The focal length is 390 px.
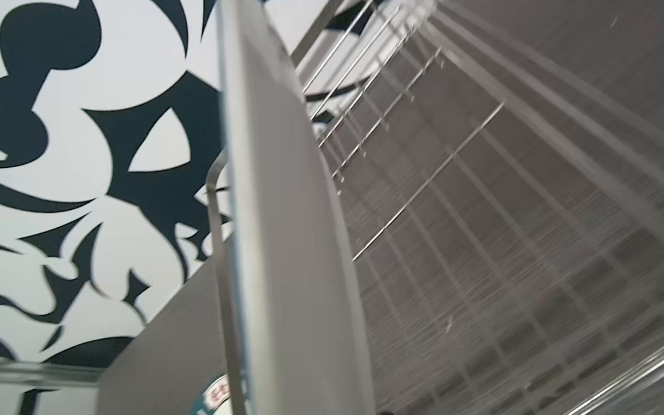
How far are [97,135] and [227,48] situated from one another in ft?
1.735

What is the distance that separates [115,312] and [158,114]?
434mm

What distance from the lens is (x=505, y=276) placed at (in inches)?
11.84

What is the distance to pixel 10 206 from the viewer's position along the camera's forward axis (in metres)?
0.572

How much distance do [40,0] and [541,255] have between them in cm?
52.3

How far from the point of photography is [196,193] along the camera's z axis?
62.6 cm

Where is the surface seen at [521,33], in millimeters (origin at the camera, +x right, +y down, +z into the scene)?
(181, -155, 364)

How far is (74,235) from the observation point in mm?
634

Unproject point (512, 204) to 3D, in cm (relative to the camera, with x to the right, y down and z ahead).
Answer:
(14.9, -0.2, 31.6)

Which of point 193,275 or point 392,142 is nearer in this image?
point 392,142

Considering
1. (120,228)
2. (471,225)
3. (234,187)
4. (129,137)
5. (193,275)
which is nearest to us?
(234,187)

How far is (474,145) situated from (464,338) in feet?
0.540

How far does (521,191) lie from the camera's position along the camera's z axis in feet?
1.029

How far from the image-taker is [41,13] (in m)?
0.422

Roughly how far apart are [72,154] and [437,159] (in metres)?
0.471

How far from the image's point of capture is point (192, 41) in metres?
0.473

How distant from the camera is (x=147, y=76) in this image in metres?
0.490

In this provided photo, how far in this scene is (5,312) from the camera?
28.08 inches

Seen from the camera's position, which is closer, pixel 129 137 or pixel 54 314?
pixel 129 137

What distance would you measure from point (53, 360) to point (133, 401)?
9.82 inches

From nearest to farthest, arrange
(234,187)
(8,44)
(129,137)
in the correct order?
(234,187) < (8,44) < (129,137)

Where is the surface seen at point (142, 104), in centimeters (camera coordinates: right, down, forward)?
(-23.7, -12.2, 51.2)

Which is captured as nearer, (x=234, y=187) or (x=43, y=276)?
(x=234, y=187)
